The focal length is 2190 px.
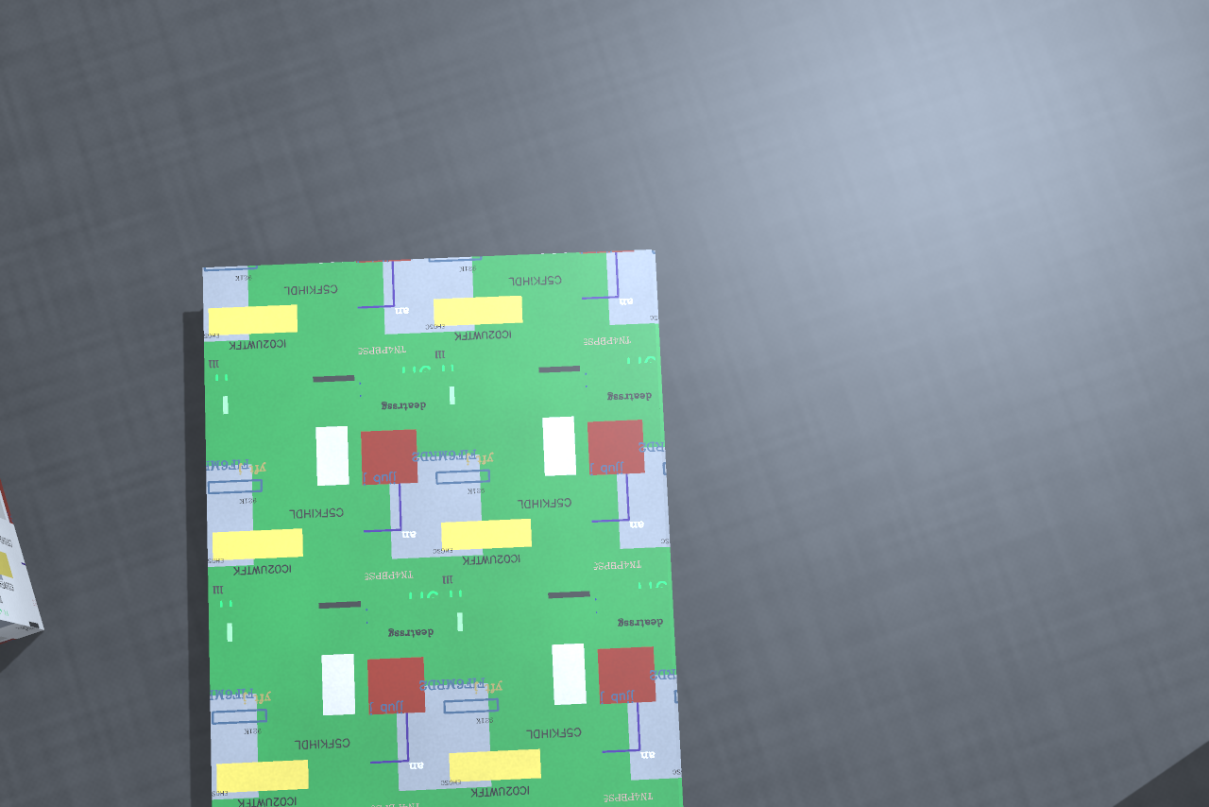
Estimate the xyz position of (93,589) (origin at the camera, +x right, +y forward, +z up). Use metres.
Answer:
(-0.137, 0.588, -0.050)

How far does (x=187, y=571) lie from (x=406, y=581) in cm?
6.5

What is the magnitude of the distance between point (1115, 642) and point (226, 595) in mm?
237

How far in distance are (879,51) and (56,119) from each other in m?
0.231

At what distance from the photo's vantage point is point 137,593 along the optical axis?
58.8 cm

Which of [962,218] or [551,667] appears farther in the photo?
[962,218]

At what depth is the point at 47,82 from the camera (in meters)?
0.609

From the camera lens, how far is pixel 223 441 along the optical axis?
1.875 ft

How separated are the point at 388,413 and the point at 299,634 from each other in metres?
0.062

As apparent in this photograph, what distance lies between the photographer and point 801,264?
60.5 centimetres

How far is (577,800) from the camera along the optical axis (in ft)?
1.833

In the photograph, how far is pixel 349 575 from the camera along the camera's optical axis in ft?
1.859

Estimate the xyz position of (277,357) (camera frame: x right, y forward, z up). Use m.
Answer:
(-0.086, 0.575, 0.012)

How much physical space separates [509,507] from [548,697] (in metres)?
0.050

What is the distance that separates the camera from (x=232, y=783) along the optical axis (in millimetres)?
558

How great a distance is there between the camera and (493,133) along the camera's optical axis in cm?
60.9

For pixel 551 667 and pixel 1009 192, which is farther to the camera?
pixel 1009 192

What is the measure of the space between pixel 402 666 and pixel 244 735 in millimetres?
44

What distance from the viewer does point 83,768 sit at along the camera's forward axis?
58.0 centimetres

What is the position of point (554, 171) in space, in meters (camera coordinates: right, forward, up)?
(-0.014, 0.608, 0.064)
